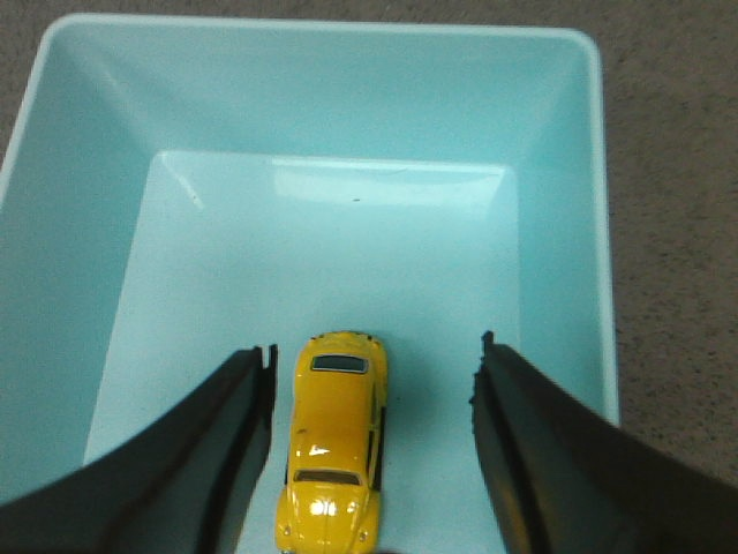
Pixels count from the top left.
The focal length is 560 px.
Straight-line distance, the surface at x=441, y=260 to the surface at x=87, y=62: 204 millimeters.
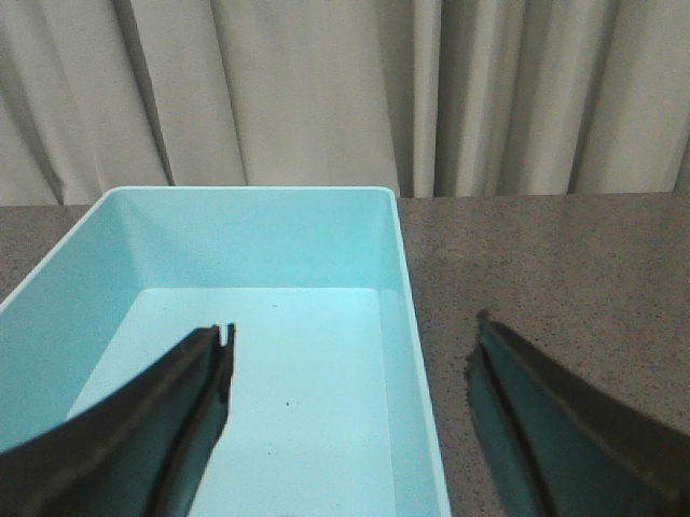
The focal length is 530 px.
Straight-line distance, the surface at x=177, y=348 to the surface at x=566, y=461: 67 millimeters.
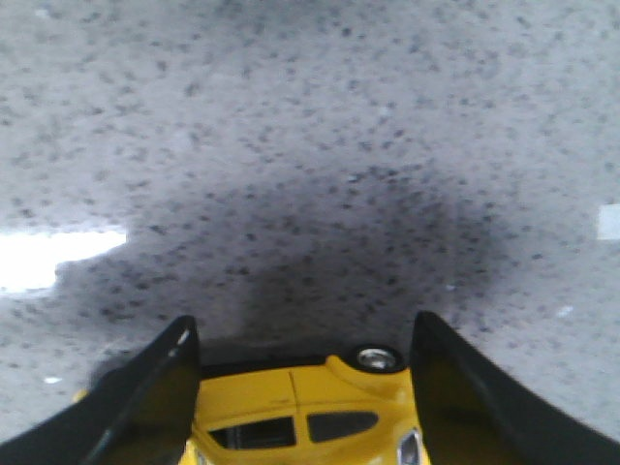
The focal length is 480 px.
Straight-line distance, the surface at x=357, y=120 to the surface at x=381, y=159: 13 millimeters.
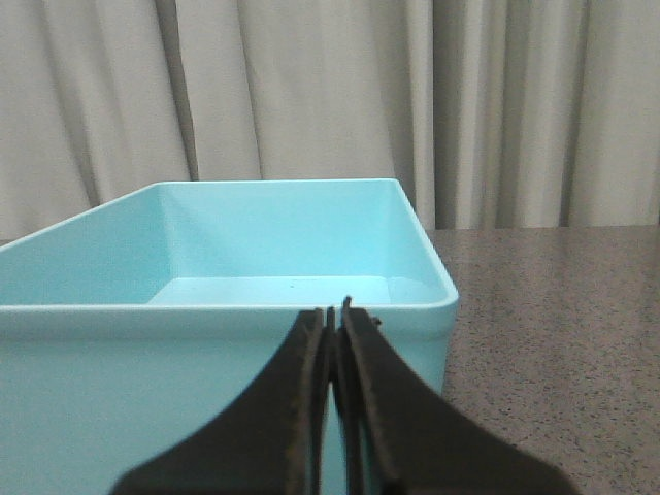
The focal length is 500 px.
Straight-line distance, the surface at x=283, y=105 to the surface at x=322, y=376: 632 millimeters.
